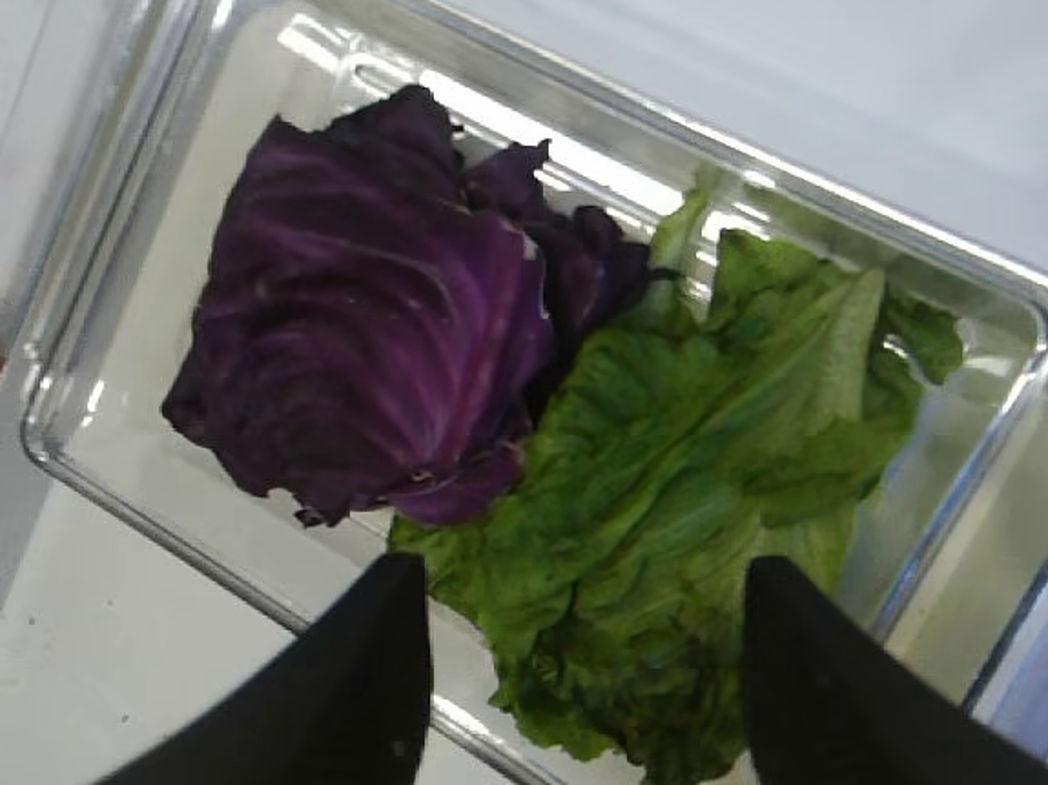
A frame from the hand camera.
<question>what depth is the cabbage at
I need it in cm. Tell me briefly.</question>
<answer>20.1 cm, roughly.</answer>
<question>For a 6.4 cm opening, is the cabbage narrow enough? Write 1 for yes and 0 for no.</question>
<answer>0</answer>
